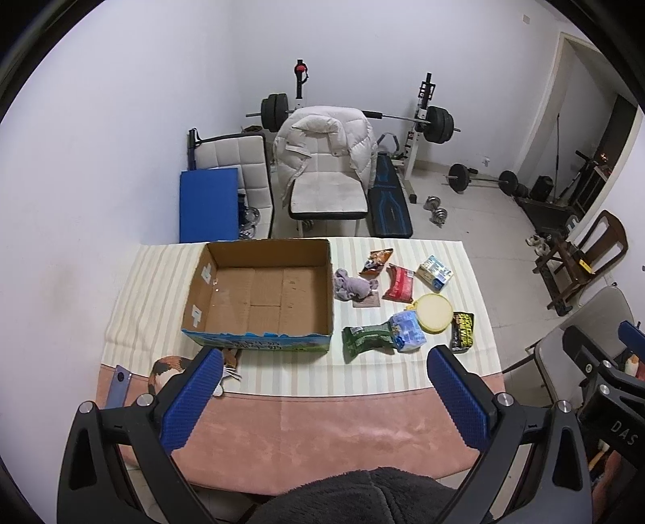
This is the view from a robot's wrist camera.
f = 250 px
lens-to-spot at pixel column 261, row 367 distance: 51.5 cm
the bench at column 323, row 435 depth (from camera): 43.3 cm
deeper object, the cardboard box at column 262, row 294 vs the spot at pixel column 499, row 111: the spot at pixel column 499, row 111
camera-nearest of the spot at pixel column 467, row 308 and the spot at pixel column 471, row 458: the spot at pixel column 471, row 458
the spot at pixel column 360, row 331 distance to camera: 52.7 cm
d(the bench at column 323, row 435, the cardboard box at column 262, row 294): 36.8 cm
